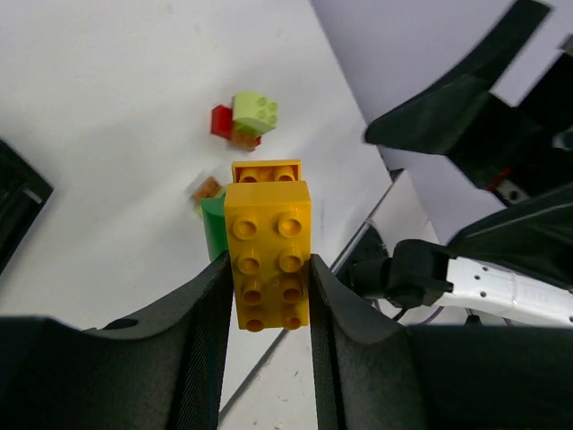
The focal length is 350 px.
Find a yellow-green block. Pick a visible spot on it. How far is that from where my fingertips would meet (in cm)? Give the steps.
Where the fingertips would meet: pixel (271, 258), depth ≈ 14.9 cm
Yellow-green block: pixel (255, 112), depth ≈ 38.3 cm
Forward = object depth - fingertip depth = 38.3 - 14.9 = 23.4 cm
Right of the fingertips ≈ -2.7 cm
Down from the fingertips ≈ -13.2 cm
Total distance = √(forward² + right² + down²) = √(23.4² + (-2.7)² + (-13.2)²) = 27.0 cm
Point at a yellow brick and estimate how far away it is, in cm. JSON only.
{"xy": [267, 214], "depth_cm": 12.4}
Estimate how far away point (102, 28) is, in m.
0.343
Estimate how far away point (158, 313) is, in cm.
8.4
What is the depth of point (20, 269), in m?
0.273
